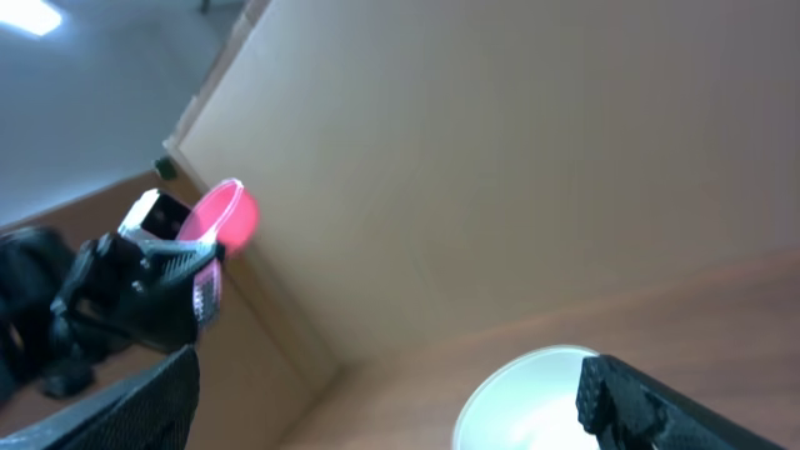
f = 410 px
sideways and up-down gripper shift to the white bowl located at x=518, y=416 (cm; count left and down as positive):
[-13.2, 30.2]
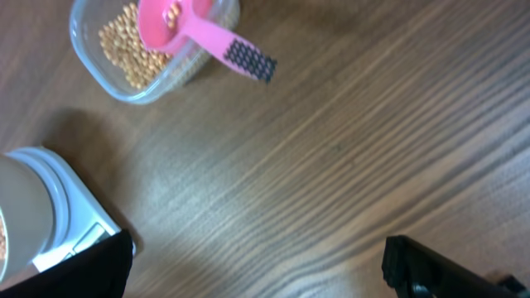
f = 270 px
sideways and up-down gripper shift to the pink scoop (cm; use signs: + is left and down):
[2.5, -5.7]
